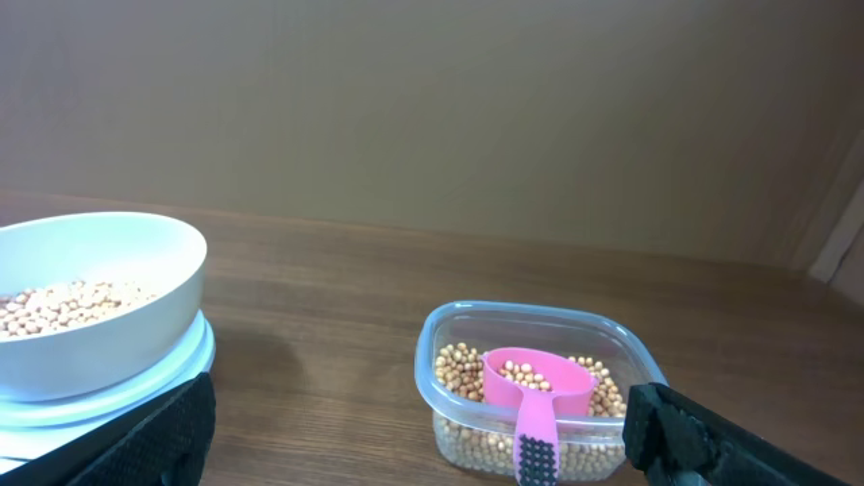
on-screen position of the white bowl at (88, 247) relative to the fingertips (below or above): above
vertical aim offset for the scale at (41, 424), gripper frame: 0.135 metres down
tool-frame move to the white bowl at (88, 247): 0.279 metres to the left / 0.080 metres down / 0.246 metres forward
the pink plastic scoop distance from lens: 0.250 metres
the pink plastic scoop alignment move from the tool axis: 0.062 metres to the right / 0.117 metres down
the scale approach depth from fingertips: 0.116 metres
